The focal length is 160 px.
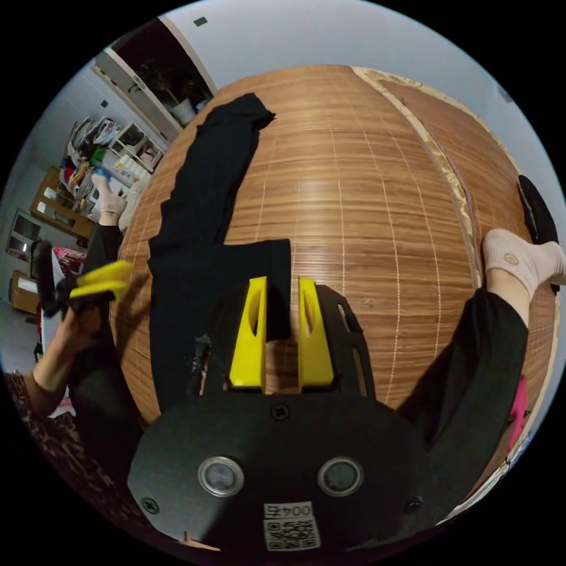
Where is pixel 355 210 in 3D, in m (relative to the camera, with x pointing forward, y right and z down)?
(0.206, 0.101, -0.108)

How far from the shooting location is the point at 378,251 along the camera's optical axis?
0.624ft

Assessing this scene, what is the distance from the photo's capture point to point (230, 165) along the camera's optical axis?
263 millimetres

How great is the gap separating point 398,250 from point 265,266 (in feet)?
0.59

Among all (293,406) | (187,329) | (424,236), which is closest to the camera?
(293,406)

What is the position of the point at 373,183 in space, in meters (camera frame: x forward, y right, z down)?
(0.206, 0.139, -0.162)

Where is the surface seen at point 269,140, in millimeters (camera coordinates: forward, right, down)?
(276, -34, -321)

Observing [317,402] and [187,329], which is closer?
[317,402]

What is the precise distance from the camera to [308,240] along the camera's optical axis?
0.22 meters

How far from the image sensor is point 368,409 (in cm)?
4.3

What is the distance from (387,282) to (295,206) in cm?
16.8

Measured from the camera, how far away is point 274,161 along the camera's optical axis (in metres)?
0.26

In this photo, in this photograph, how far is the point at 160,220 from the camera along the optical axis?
0.987 feet

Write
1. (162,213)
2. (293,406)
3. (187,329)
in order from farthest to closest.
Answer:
(162,213), (187,329), (293,406)

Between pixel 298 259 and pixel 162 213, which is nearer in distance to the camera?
pixel 298 259

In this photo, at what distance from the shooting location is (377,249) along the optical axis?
0.19 m

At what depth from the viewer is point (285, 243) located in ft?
0.72

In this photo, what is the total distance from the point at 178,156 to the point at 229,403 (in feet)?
2.06

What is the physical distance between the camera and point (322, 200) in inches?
8.69

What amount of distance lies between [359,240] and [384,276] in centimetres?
5.7

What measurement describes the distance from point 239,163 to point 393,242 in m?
0.31

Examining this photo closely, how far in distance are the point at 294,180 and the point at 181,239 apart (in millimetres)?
214

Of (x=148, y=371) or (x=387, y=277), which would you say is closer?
(x=387, y=277)
